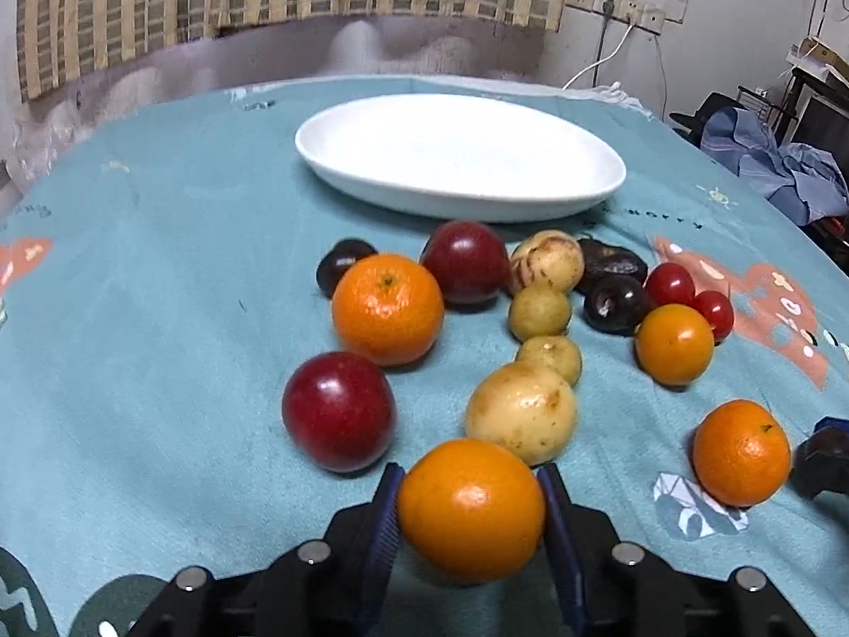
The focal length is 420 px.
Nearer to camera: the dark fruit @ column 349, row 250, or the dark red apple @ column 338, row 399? the dark red apple
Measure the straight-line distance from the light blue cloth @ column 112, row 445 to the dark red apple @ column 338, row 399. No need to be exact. about 0.10 metres
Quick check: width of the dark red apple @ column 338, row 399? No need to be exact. about 0.04 metres
